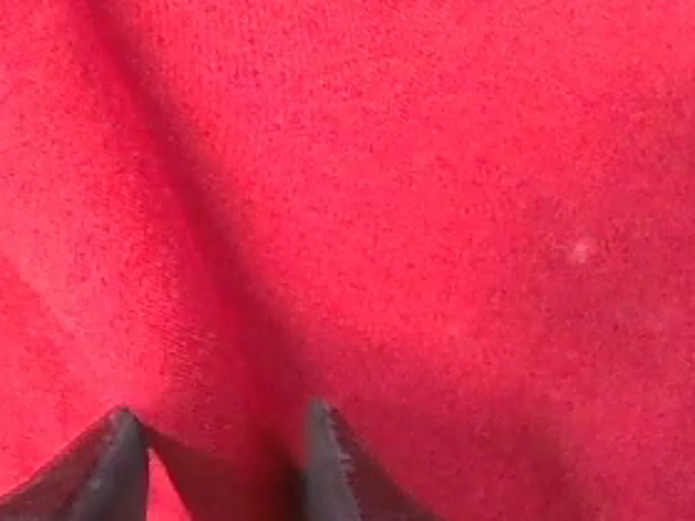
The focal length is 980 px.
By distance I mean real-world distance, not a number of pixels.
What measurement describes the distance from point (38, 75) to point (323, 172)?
0.145 ft

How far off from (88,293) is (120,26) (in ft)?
0.13

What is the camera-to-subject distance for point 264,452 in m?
0.15

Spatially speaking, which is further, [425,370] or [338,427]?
[425,370]

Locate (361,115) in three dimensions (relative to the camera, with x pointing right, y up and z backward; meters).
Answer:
(0.002, 0.021, -0.144)

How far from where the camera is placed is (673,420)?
15.3 cm

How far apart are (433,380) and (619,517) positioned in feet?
0.12

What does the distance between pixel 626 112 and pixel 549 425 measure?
0.05 m

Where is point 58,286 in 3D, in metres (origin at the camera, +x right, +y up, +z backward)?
(-0.045, -0.004, -0.149)

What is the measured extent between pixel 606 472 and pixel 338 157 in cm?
6.5

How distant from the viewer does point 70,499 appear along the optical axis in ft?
0.33

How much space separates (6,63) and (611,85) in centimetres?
8.7

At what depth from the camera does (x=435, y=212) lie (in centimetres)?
14.8

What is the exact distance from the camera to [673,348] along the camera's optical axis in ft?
0.49

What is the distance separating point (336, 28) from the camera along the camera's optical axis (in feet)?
0.47

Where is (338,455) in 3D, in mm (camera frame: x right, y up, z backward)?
(-1, -24, -117)

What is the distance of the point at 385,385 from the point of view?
0.504ft

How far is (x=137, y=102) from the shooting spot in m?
0.14

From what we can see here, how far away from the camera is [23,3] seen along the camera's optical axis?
5.45 inches
